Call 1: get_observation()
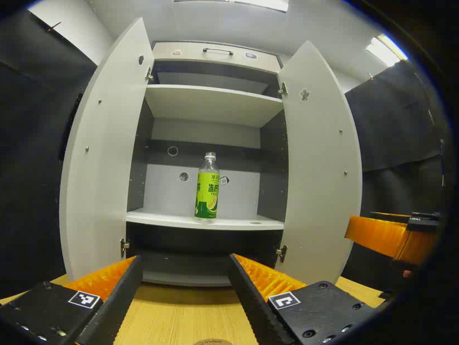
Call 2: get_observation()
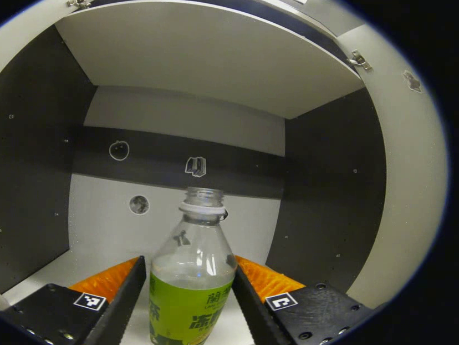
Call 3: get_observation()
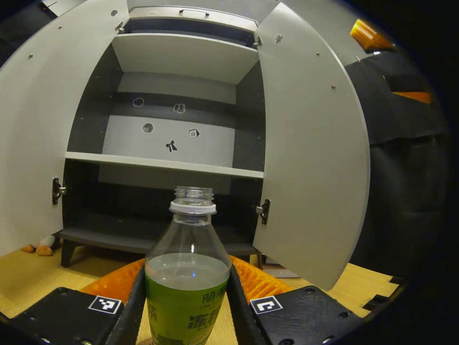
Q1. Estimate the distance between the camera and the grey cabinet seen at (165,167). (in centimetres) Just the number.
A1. 32.3

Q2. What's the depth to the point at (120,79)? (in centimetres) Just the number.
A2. 50.5

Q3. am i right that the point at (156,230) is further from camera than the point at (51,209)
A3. yes

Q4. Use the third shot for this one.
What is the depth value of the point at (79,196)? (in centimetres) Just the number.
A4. 33.7

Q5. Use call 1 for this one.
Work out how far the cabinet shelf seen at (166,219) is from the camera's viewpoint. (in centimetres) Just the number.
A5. 43.6

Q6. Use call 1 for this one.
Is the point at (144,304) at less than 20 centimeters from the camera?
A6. no

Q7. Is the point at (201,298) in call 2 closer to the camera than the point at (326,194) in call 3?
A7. yes

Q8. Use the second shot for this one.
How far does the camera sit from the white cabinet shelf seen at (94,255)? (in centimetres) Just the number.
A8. 25.6

